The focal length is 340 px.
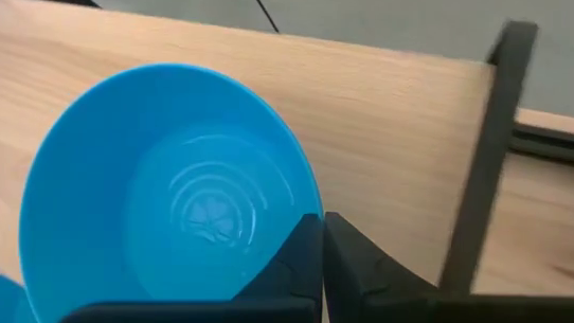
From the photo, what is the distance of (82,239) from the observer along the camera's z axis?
14.6cm

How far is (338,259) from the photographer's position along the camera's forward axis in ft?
0.259

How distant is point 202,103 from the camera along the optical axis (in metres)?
0.143

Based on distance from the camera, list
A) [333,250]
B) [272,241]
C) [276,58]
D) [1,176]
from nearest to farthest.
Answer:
1. [333,250]
2. [272,241]
3. [276,58]
4. [1,176]

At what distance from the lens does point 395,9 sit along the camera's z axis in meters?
1.255

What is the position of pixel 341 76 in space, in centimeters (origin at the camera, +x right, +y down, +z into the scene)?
(2.9, -4.5, 18.2)

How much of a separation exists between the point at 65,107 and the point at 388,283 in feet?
0.832

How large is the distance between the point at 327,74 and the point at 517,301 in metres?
0.161

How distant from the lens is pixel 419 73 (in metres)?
0.171

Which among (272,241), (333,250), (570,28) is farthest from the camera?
(570,28)

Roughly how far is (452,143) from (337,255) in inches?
4.16

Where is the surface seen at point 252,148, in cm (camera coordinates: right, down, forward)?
(-1.5, -0.6, 15.1)

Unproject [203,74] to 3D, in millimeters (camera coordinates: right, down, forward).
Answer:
(-30, -32, 127)

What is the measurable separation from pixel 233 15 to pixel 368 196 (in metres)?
1.486

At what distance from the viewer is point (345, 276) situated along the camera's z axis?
0.074 metres

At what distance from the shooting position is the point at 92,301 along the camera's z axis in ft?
0.454

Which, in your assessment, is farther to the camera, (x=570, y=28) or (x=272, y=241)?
(x=570, y=28)

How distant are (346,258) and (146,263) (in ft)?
0.378

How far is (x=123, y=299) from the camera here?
0.146 meters

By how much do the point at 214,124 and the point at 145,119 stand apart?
0.095 ft

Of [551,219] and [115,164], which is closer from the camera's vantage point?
[115,164]

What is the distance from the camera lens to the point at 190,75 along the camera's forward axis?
12.9 cm

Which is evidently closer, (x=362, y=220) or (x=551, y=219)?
(x=362, y=220)
